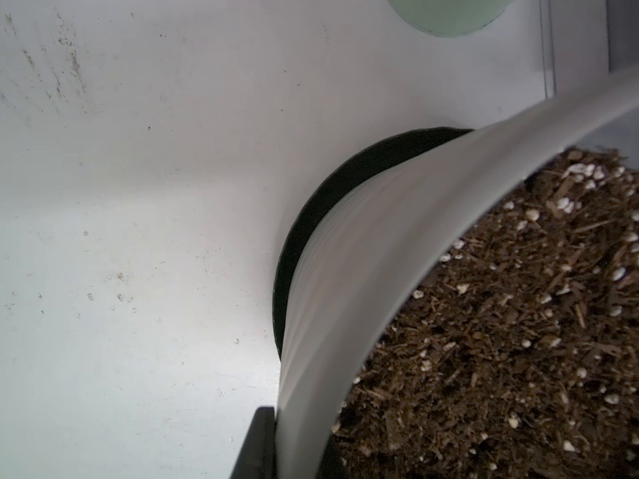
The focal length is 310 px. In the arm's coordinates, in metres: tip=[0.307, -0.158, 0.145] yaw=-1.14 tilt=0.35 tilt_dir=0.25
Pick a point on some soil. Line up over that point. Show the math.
Soil: at (533, 362)
Going straight down, the gripper lands at: (280, 298)
Gap right in the picture ≈ 0.124 m
Gap up in the picture ≈ -0.010 m
Picture right, in the arm's axes = (cos(yaw), sin(yaw)) = (cos(-1.14), sin(-1.14)) = (0.418, -0.909)
Picture up, in the arm's axes = (-sin(yaw), cos(yaw)) = (0.909, 0.418)
Move = gap right × picture right + gap up × picture up = 0.124 × (0.418, -0.909) + (-0.010) × (0.909, 0.418) = (0.043, -0.117) m
Goal = tip + move = (0.307, -0.158) + (0.043, -0.117) = (0.350, -0.275) m
Length of the move = √(0.043² + (-0.117)²) = 0.125 m
Lined up to begin with (within 0.02 m)? 0.125 ≥ 0.02, so no
